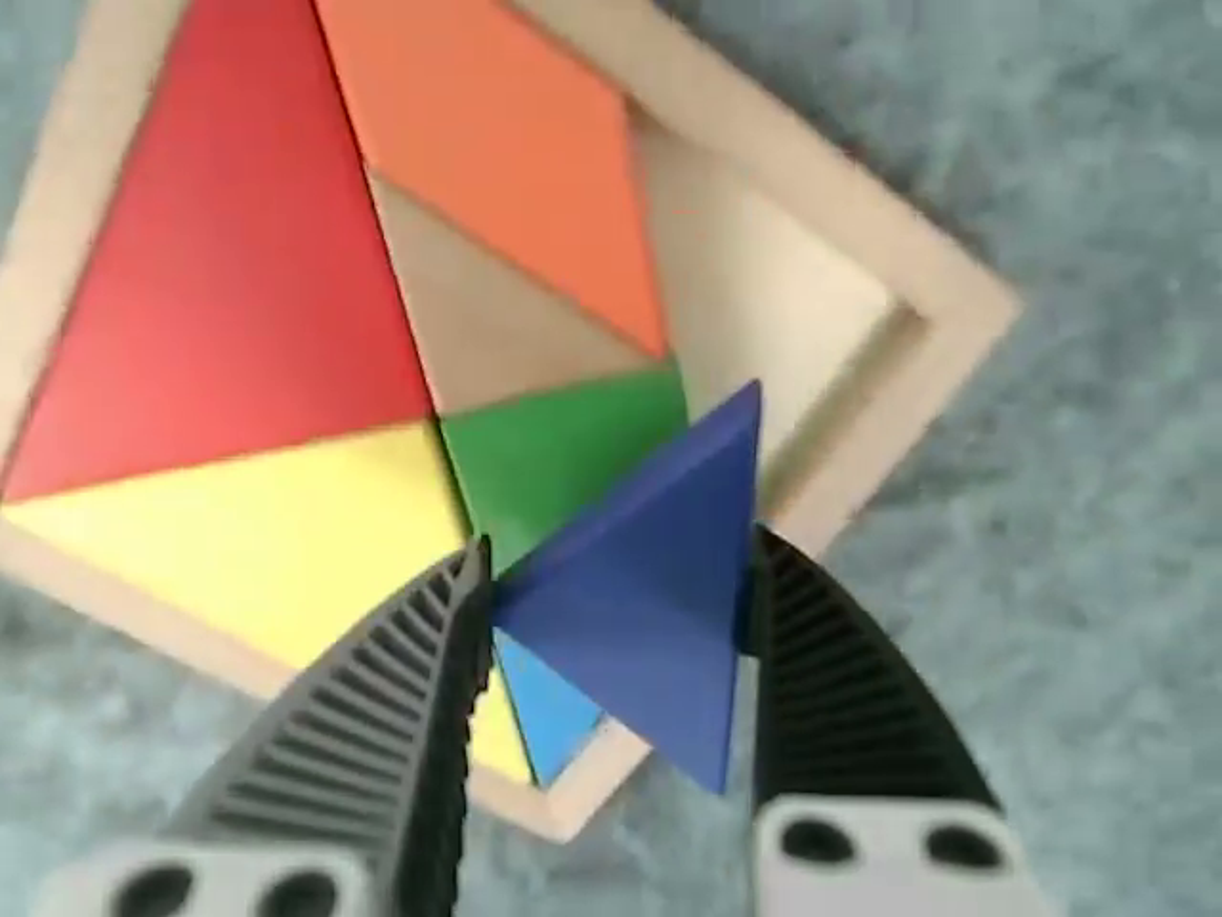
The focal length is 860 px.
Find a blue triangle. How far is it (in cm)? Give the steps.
Pixel: (625, 600)
Endpoints: (520, 563), (739, 586)
Size in pixels = √((739 − 520)² + (586 − 563)²) = 220 px
Physical size ≈ 3.0 cm
Distance from the camera = focal length × physical size / size in pixels = 860 × 3.0 / 220 = 11.7 cm
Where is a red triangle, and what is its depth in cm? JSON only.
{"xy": [239, 325], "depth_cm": 12.3}
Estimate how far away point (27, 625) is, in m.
0.151
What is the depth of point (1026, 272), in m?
0.129
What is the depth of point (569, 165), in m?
0.115
